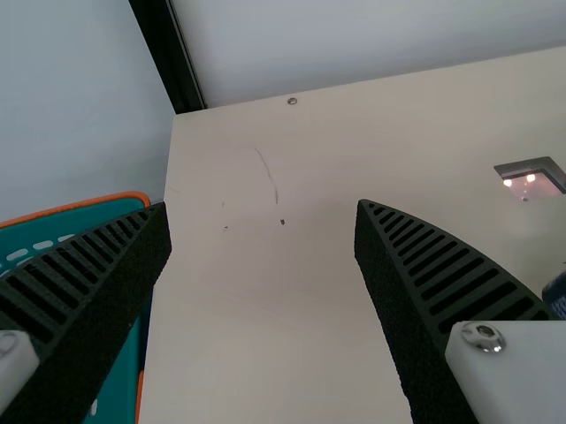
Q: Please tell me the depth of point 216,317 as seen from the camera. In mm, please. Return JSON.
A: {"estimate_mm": 296}
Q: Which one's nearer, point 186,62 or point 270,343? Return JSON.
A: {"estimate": "point 270,343"}
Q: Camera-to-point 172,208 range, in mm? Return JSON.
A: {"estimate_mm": 380}
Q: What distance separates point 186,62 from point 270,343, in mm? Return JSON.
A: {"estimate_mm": 360}
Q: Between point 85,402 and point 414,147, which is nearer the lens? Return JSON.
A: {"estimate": "point 85,402"}
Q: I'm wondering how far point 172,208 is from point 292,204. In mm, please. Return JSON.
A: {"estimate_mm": 133}
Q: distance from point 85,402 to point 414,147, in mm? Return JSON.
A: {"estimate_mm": 393}
